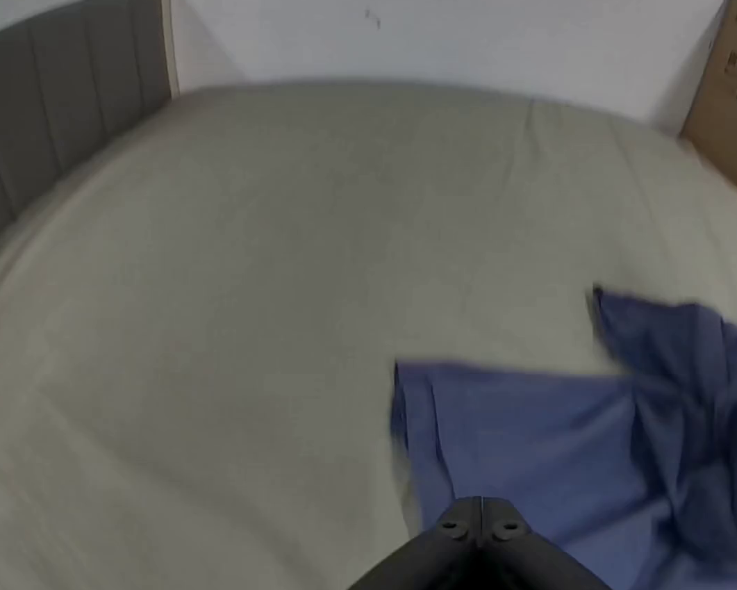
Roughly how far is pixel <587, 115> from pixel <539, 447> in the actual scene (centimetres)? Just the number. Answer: 92.0
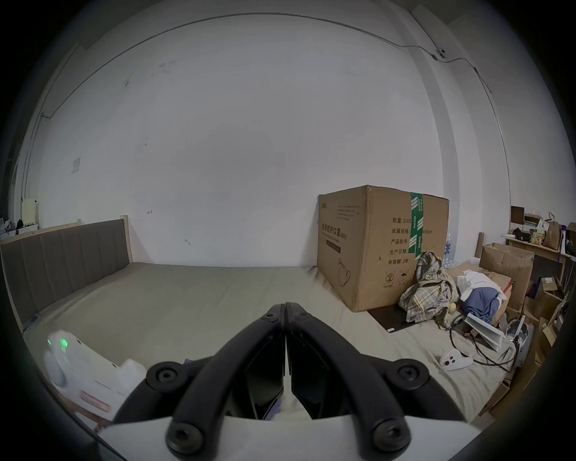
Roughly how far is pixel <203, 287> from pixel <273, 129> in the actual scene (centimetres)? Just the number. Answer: 106.7
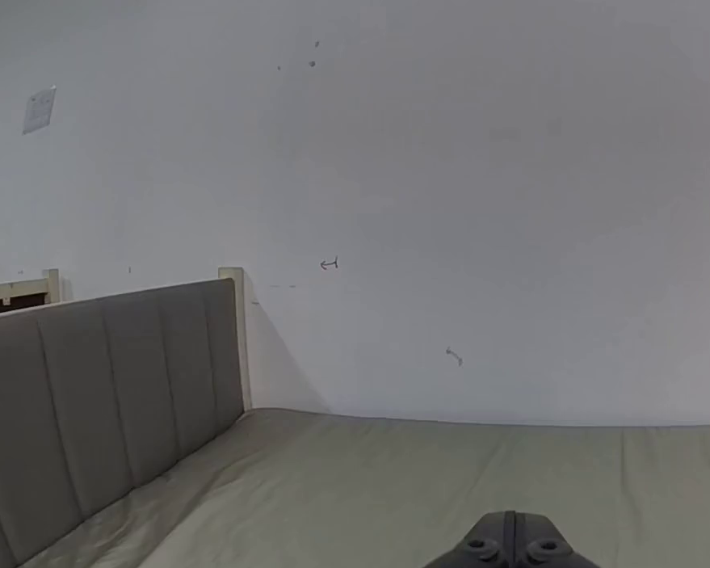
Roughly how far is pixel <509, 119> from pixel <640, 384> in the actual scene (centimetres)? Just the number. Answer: 75.1
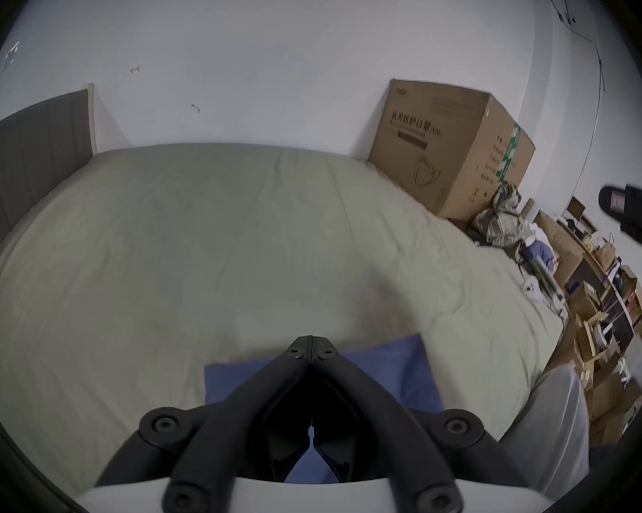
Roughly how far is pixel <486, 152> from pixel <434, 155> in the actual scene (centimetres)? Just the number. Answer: 20.3
